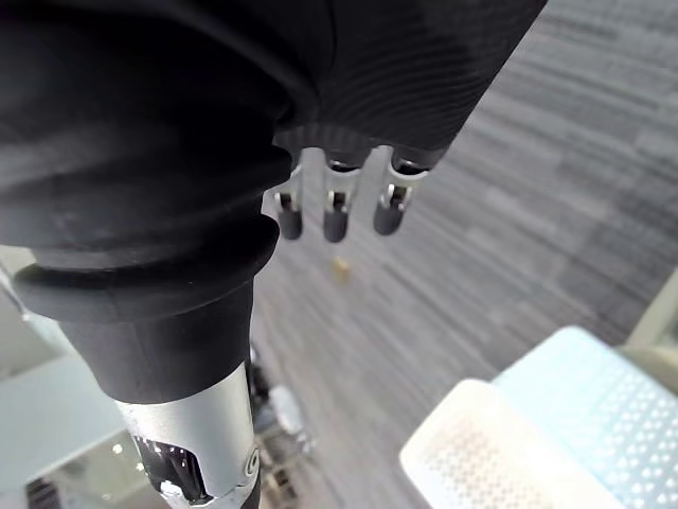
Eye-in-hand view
Question: Please identify which of pixel (438, 25) and pixel (655, 228) is nearest the camera.
Answer: pixel (438, 25)

Question: the depth at pixel (567, 113)?
Answer: 63.8cm

Question: am i right that pixel (292, 230) is further from camera than pixel (519, 98)
Return a boolean.
Answer: false

Question: Estimate how far from the lens pixel (480, 20) is.
Answer: 6.3cm

